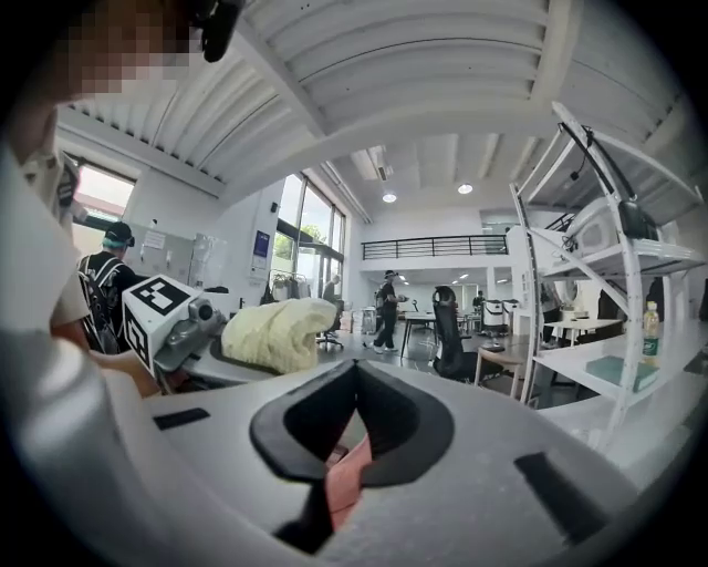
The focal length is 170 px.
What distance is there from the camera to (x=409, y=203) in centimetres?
674.9

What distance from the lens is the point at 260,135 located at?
4.244ft

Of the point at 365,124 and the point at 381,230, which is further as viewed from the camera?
the point at 381,230

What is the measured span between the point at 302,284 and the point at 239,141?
2.785m

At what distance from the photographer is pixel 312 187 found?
4.769 meters

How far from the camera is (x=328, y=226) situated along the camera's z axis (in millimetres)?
5688

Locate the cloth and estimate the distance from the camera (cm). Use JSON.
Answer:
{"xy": [277, 332], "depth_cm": 13.3}

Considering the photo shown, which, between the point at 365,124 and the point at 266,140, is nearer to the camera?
the point at 365,124

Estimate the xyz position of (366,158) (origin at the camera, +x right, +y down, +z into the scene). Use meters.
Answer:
(0.328, -3.703, 4.474)

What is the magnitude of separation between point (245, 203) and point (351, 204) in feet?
14.915

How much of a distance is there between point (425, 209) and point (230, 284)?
23.596 ft

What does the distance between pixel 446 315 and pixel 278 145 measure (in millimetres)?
2441

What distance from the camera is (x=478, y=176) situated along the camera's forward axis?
212.93 inches

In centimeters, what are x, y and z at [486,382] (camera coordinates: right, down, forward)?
(102.5, 81.1, 99.4)

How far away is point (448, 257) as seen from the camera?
6095 millimetres

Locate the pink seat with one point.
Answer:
(344, 486)

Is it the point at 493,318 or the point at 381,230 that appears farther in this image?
the point at 381,230

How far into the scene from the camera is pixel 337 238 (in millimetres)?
6321

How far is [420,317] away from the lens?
2.886 metres
